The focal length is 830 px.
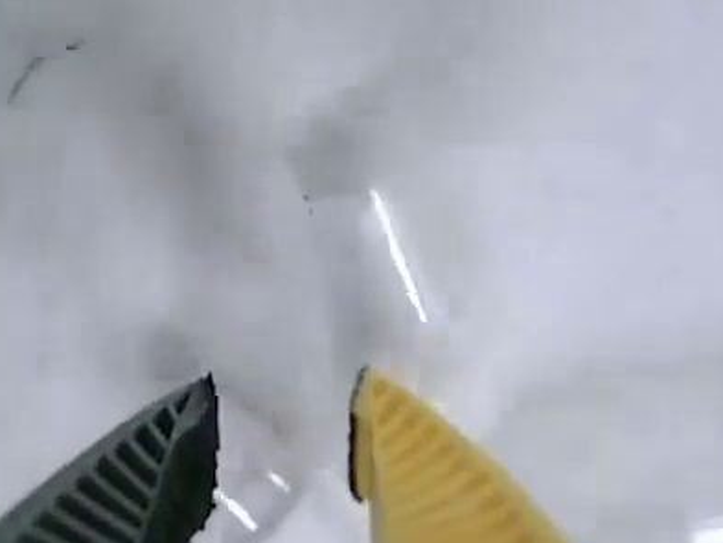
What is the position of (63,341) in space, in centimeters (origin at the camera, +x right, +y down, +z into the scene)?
(-5.1, 1.2, 14.1)

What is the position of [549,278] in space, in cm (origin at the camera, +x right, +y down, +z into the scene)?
(3.0, 0.1, 14.1)

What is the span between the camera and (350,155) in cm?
12.6

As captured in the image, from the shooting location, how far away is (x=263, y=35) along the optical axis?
11.7 cm

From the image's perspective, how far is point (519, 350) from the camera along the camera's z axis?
14.8 cm

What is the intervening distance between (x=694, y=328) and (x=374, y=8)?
0.252ft

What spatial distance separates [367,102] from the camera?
0.403 ft

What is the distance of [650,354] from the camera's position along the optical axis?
0.150 m

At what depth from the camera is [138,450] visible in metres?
0.105

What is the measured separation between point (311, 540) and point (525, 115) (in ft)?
0.306

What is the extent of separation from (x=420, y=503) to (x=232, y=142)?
2.29 inches

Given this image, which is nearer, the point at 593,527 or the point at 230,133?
the point at 230,133

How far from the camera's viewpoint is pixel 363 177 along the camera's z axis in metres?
0.128

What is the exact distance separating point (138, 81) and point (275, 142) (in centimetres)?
2.2

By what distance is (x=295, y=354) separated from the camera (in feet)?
0.475

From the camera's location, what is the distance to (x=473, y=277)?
0.140 meters

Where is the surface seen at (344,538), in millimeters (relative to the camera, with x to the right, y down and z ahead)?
(-4, 52, 169)

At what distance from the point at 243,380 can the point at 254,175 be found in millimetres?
39

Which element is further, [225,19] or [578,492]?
[578,492]

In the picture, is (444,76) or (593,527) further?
(593,527)

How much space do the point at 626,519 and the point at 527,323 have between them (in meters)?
0.051
